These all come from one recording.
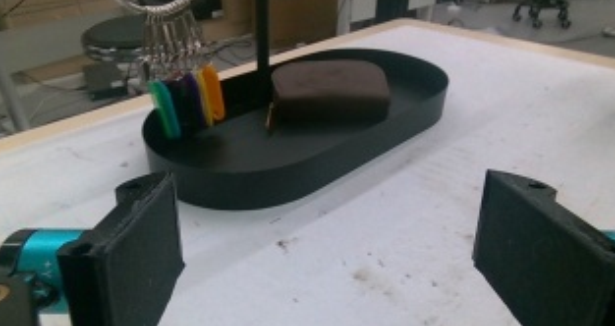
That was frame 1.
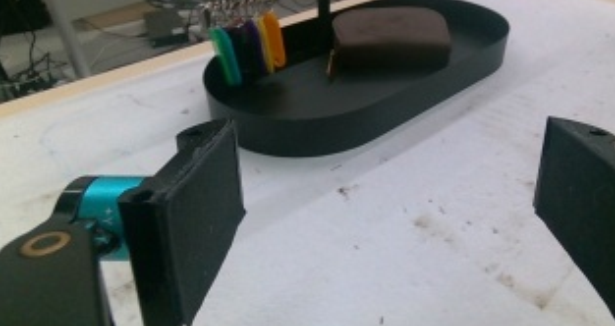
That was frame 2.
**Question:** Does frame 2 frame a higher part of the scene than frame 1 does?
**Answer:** no

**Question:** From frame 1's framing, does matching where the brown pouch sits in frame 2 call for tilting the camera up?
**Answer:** no

